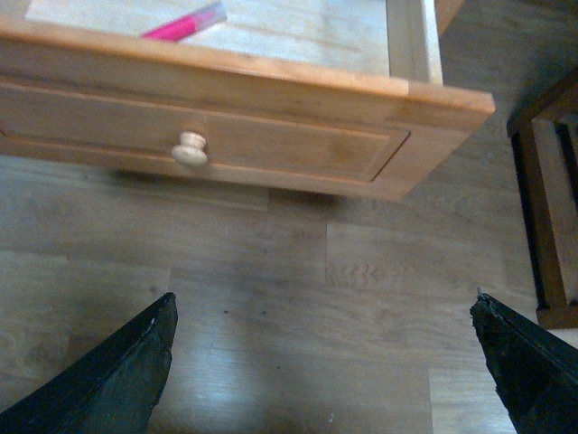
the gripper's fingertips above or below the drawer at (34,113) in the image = Below.
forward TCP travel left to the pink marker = 0.284 m.
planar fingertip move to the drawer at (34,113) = Left: 0.179 m, then up: 0.013 m.
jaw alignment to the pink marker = Left: 0.101 m, then up: 0.061 m.
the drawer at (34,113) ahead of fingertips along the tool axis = 0.165 m.
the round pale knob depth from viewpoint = 0.245 m.
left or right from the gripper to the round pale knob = Left.
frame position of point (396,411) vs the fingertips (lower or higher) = Lower.
